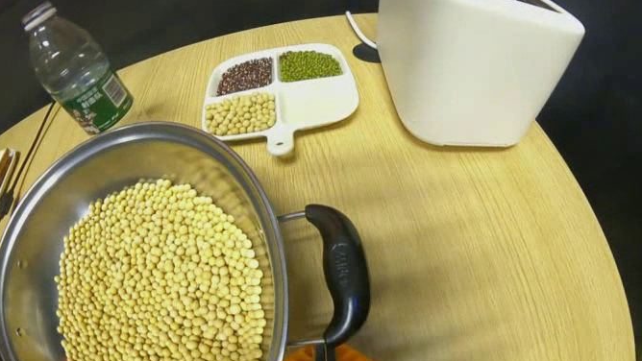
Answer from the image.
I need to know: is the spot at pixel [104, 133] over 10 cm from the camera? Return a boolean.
True
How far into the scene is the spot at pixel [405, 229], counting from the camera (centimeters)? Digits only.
20.7
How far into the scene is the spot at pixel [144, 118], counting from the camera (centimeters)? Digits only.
27.2
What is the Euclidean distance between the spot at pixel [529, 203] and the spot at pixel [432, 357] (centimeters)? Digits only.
15.8
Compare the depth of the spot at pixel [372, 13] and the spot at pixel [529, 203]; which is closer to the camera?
spot at pixel [529, 203]
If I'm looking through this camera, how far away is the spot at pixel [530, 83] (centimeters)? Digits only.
16.9
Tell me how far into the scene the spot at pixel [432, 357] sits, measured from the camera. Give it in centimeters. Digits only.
15.2
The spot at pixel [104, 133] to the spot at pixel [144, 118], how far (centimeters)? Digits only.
7.3
